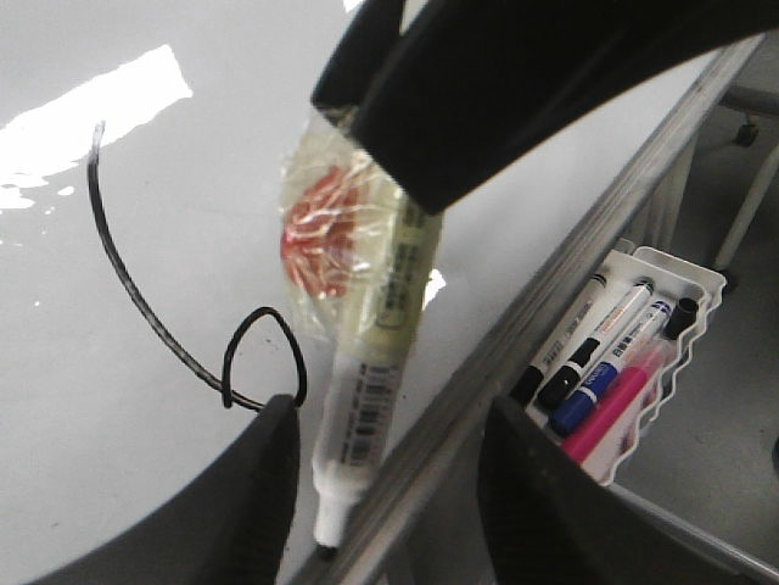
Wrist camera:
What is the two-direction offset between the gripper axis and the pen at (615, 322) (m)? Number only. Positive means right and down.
[+0.179, +0.130]
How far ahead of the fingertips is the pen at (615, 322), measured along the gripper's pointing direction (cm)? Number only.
32.2
